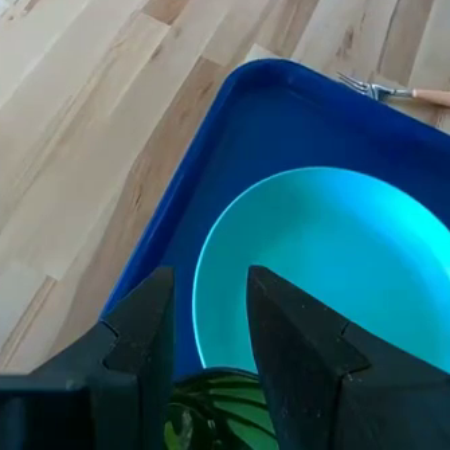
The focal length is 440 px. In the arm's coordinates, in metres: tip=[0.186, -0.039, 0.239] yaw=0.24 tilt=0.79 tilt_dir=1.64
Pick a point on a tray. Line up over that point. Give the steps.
Tray: at (288, 121)
Going straight down, the gripper lands at: (137, 370)
Error right in the image ~ 0.147 m
Error up in the image ~ 0.245 m
Image right, in the arm's axes = (cos(yaw), sin(yaw)) = (cos(0.24), sin(0.24)) = (0.971, 0.238)
Image up, in the arm's axes = (-sin(yaw), cos(yaw)) = (-0.238, 0.971)
Move = error right * image right + error up * image up = 0.147 * (0.971, 0.238) + 0.245 * (-0.238, 0.971) = (0.084, 0.273) m
New position = tip + move = (0.186, -0.039) + (0.084, 0.273) = (0.270, 0.234) m
Distance to move = sqrt(0.084**2 + 0.273**2) = 0.286 m
Lined up before moving (within 0.02 m)? 0.286 >= 0.02, so no
